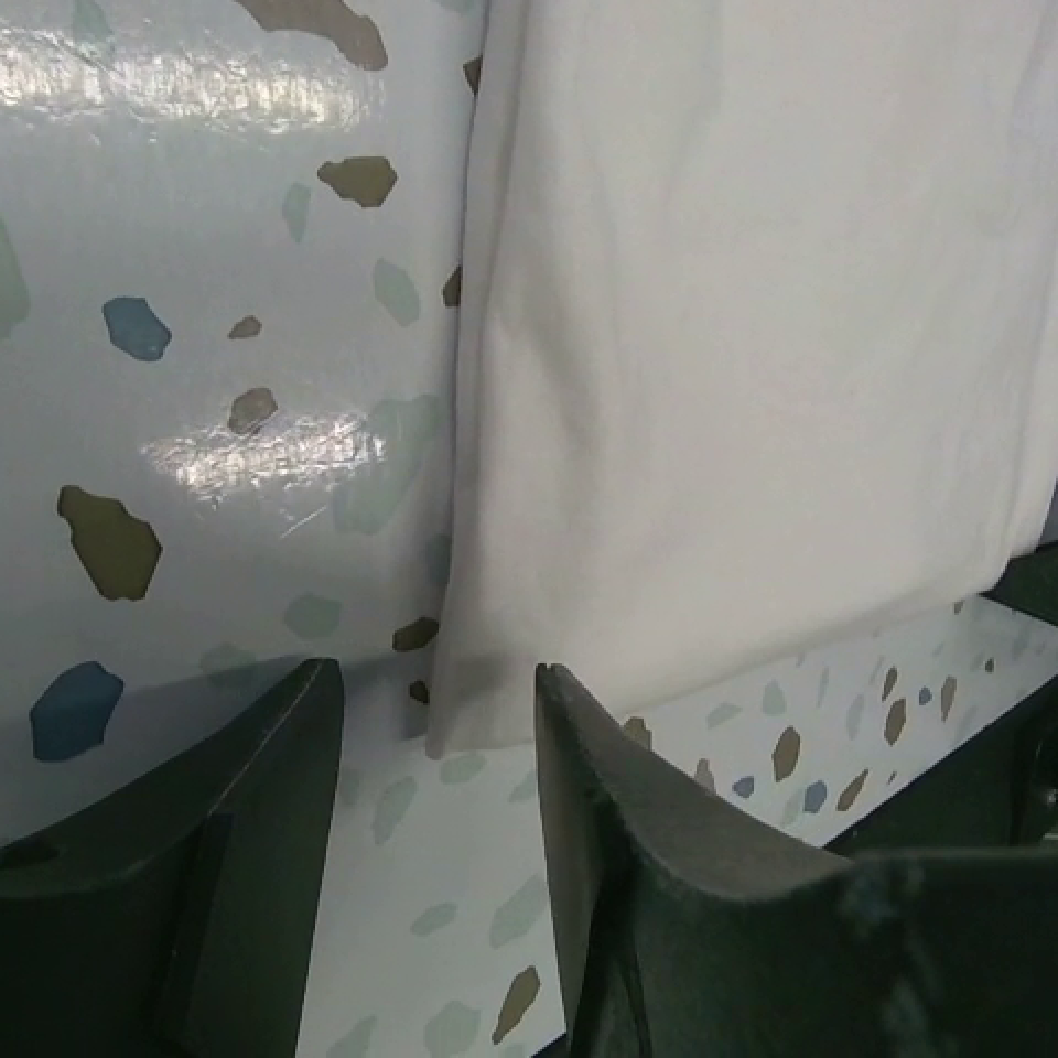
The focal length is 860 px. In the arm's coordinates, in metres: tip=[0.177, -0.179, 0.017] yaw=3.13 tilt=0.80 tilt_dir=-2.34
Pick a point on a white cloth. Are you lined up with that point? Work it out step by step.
White cloth: pixel (787, 243)
Where the gripper would land if lowered vertically: (389, 648)
Offset right in the picture ≈ 0.093 m
Offset up in the picture ≈ 0.074 m
Picture right, in the arm's axes = (cos(yaw), sin(yaw)) = (cos(3.13), sin(3.13)) = (-1.000, 0.012)
Picture up, in the arm's axes = (-sin(yaw), cos(yaw)) = (-0.012, -1.000)
Move = offset right · picture right + offset up · picture up = 0.093 · (-1.000, 0.012) + 0.074 · (-0.012, -1.000) = (-0.094, -0.073) m
Target = tip + move = (0.177, -0.179) + (-0.094, -0.073) = (0.083, -0.252) m
Distance to move = √((-0.094)² + (-0.073)²) = 0.119 m
Lined up (within 0.02 m)? 0.119 ≥ 0.02, so no
